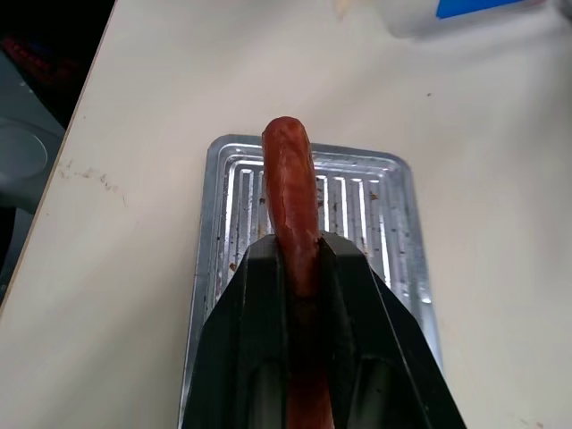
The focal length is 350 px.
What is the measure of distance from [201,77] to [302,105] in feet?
0.249

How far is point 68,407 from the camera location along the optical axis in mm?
168

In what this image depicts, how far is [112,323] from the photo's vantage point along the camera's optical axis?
0.185m

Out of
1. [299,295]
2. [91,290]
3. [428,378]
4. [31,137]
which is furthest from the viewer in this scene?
[31,137]

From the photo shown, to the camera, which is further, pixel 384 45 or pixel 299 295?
pixel 384 45

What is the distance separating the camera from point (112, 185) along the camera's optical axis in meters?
0.214

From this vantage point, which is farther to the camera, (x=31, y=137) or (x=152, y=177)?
(x=31, y=137)

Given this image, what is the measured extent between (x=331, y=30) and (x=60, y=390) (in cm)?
30.5

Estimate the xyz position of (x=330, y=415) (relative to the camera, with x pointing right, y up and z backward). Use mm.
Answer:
(11, -45, -78)

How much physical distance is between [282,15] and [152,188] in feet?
0.603

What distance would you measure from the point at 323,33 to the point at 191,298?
0.235 metres

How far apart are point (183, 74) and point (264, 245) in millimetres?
211

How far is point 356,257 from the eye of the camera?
0.245 ft

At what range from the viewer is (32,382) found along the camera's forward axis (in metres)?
0.170

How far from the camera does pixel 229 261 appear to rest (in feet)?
0.642

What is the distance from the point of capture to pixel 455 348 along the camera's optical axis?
20.7 centimetres

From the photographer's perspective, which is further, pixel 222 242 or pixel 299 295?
pixel 222 242

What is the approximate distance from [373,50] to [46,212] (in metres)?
0.263

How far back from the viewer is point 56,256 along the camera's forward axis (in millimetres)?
193

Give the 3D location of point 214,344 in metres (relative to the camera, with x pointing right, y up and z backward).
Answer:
(-0.011, -0.023, -0.061)

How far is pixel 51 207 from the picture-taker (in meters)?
0.202

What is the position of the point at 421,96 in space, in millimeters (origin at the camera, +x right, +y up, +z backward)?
(109, 92, -274)

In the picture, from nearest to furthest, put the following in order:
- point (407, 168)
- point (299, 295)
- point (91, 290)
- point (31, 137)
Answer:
1. point (299, 295)
2. point (91, 290)
3. point (407, 168)
4. point (31, 137)
